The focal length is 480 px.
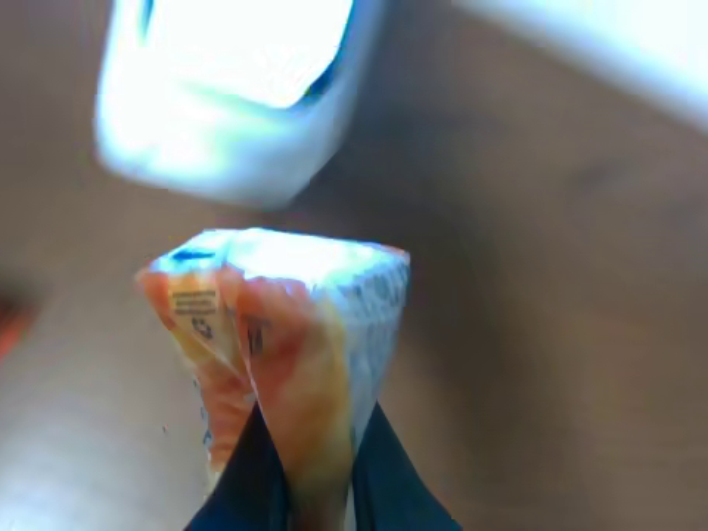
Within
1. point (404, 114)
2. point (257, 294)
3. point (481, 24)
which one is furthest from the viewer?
point (481, 24)

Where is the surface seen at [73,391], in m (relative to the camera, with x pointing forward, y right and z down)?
(0.203, -0.126, 0.057)

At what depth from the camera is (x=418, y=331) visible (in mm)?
270

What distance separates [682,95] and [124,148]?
366mm

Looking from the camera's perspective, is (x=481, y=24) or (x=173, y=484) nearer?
(x=173, y=484)

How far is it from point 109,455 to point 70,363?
46 mm

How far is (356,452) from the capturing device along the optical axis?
75 millimetres

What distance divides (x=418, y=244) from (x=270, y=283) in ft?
0.67

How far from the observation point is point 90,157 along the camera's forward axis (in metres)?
0.21

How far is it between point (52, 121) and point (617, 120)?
335 millimetres

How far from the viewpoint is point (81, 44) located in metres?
0.21

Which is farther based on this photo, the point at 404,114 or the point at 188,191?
the point at 404,114

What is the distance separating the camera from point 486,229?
0.949 feet

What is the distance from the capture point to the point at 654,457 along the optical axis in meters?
0.33

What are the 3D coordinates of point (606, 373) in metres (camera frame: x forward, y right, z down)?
(0.320, 0.160, 0.069)

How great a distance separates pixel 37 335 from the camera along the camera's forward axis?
0.20 m

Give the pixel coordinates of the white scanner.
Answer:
(229, 89)

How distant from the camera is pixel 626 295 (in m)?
0.33
